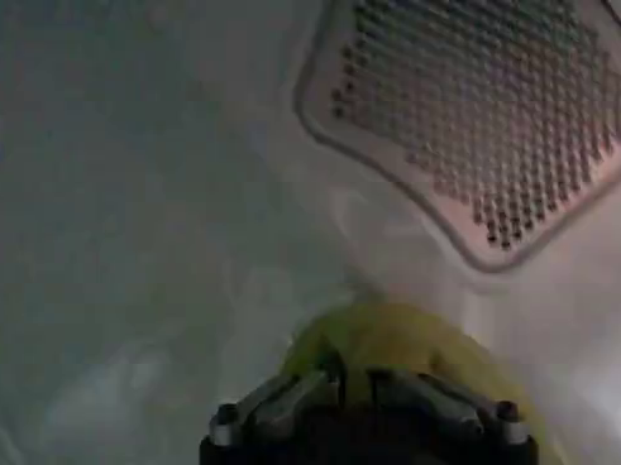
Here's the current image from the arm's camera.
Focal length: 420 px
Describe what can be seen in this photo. A pinkish-grey panel full of small holes, with a rounded dark edge, is at the upper right against a pale surface. A rounded yellow-green object is at the bottom, partly hidden by the dark jaws of a gripper. The left side is a dull grey-green area.
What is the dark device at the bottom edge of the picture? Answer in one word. Gripper
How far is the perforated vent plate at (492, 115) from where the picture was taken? about 14.8 cm
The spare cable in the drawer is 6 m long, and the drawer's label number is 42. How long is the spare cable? The spare cable is 6 m long.
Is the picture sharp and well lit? No, it is dim and blurry.
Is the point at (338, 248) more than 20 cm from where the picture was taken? no
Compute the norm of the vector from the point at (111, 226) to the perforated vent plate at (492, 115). about 15.0 cm
